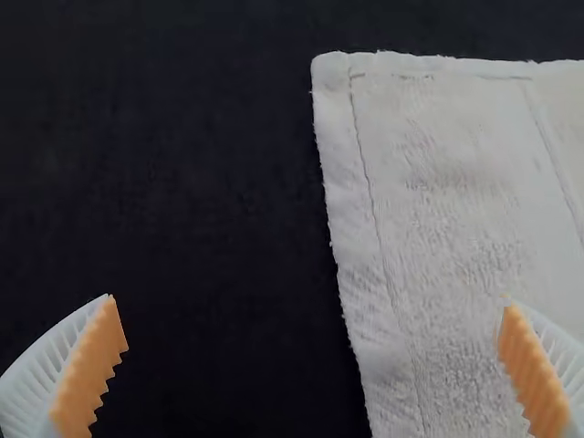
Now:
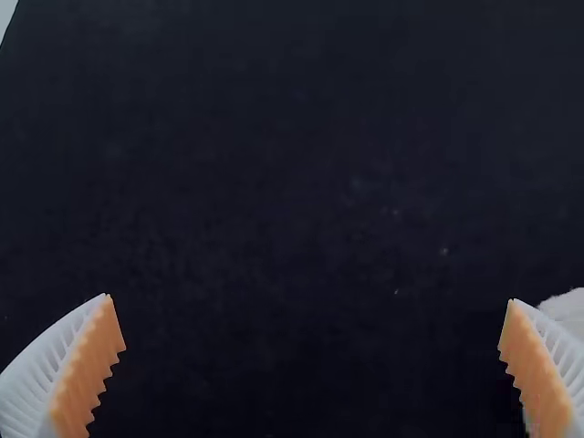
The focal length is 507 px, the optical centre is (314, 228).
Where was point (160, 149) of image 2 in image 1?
[124, 159]
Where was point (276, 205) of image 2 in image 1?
[331, 287]
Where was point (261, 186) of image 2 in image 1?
[303, 245]
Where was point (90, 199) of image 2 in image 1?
[13, 251]
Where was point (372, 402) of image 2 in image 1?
out of view
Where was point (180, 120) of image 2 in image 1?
[161, 105]
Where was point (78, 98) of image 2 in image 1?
[16, 66]
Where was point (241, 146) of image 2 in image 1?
[267, 158]
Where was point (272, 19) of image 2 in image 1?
out of view
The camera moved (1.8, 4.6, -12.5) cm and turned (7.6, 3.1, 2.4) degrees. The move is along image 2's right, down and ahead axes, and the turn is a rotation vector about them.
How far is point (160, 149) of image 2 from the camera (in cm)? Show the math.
Match in image 1: (124, 159)
Lens distortion: too large to triangulate
Depth by eye: about 27.7 cm
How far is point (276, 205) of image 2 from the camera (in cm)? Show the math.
Match in image 1: (331, 287)
Lens distortion: small
With the camera's turn undone = (331, 287) rotated by (-7.6, -3.1, -2.4) degrees = (308, 356)
Shift in y = 356 - 205 = 151 px
Pixels from centre = 356 - 228 = 128 px
Depth = (focal length * move down - pixels from centre * move ahead) / shift = (507 * 4.6 - 128 * (-12.5)) / 151 = (2332.2 - (-1600)) / 151 = 3932.2 / 151 = 26.0 cm
